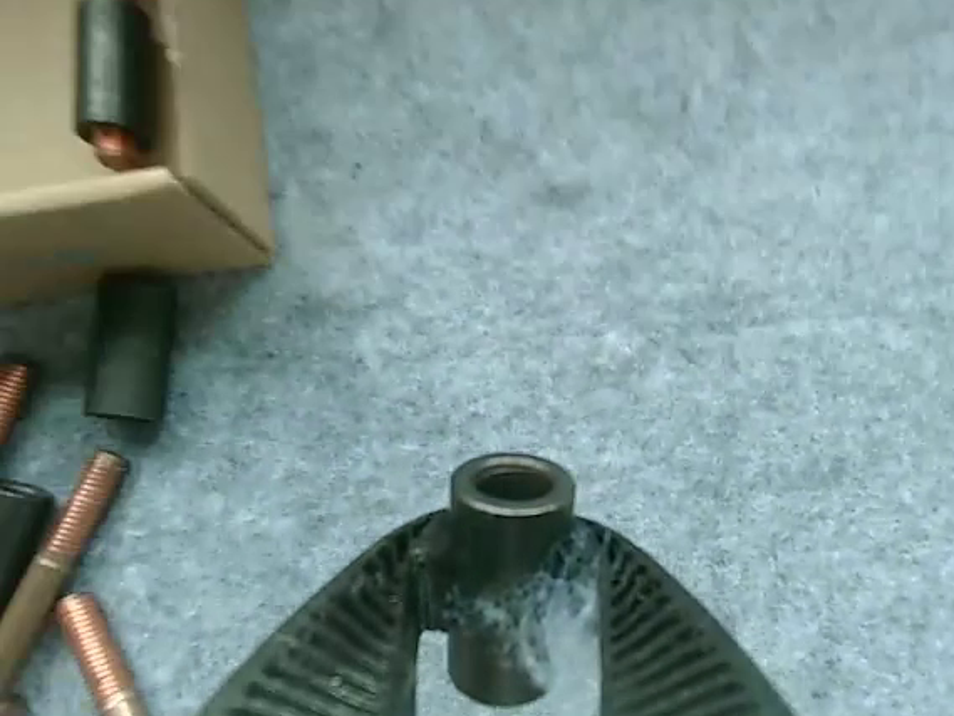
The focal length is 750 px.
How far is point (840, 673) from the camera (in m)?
0.189
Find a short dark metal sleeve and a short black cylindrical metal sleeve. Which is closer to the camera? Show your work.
Short dark metal sleeve: at (136, 302), depth: about 18.9 cm
Short black cylindrical metal sleeve: at (512, 500), depth: about 10.7 cm
Comparison: 10.7 < 18.9
Closer to the camera: short black cylindrical metal sleeve
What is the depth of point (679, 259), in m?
0.200
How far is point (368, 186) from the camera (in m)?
0.203
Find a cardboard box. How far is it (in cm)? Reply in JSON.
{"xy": [188, 213], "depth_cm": 16.4}
